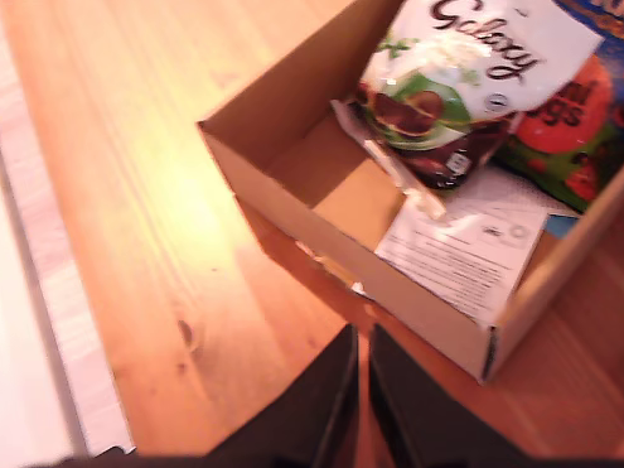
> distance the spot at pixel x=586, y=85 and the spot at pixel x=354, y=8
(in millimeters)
About 142 mm.
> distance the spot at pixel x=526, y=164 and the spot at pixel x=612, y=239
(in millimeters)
About 64 mm.
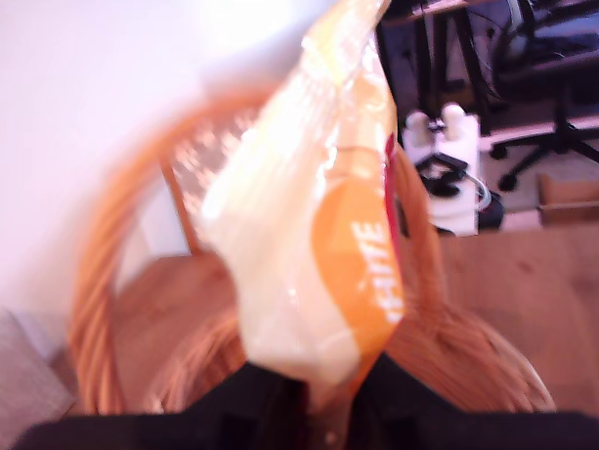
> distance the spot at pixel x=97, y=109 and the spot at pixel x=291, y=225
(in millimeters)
About 630 mm.
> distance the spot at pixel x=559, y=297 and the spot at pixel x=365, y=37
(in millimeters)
About 370 mm.
